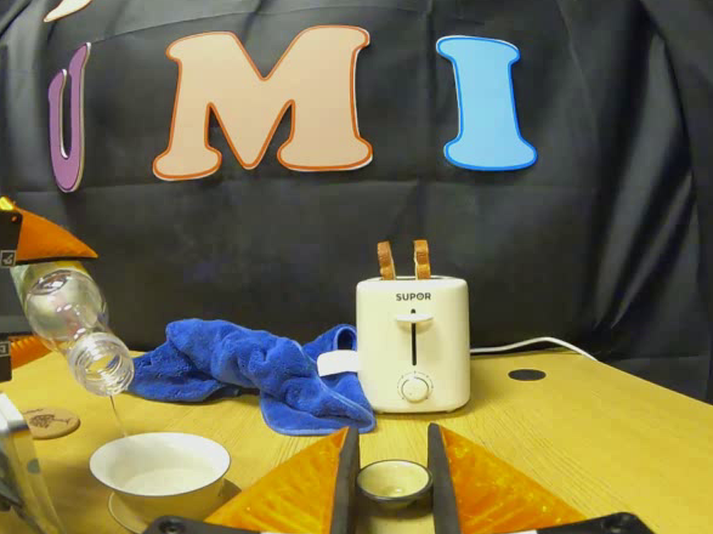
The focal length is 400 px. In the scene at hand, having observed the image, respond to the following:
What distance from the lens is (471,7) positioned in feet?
2.063

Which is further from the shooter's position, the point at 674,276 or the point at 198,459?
the point at 674,276

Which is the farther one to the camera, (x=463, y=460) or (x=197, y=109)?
(x=197, y=109)

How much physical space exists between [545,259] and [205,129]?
658 mm

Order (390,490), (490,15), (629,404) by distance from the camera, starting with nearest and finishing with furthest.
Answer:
(390,490) < (629,404) < (490,15)

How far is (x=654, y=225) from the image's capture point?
0.541 metres

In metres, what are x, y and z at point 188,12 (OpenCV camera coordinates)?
(-0.386, -0.617, 0.618)

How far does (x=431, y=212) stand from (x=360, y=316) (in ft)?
0.937

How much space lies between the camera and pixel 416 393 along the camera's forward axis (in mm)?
404

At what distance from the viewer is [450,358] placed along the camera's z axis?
41.0 centimetres

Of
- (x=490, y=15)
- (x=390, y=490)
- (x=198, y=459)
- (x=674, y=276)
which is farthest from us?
(x=490, y=15)

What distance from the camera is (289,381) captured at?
43.7cm

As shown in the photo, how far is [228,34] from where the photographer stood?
0.615 metres

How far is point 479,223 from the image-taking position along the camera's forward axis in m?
0.636

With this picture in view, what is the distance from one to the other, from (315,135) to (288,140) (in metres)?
0.048

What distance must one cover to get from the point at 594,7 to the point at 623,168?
482mm

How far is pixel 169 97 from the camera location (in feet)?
2.036

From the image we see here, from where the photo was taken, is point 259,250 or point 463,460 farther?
point 259,250

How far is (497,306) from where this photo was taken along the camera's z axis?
64.4 centimetres

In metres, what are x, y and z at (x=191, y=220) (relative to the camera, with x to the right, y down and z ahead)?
(-0.297, -0.093, 0.651)

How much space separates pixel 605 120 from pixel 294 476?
0.770 m

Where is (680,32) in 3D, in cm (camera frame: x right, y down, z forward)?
(66.1, -57.0, 45.2)

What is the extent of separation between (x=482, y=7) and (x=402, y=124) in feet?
1.272
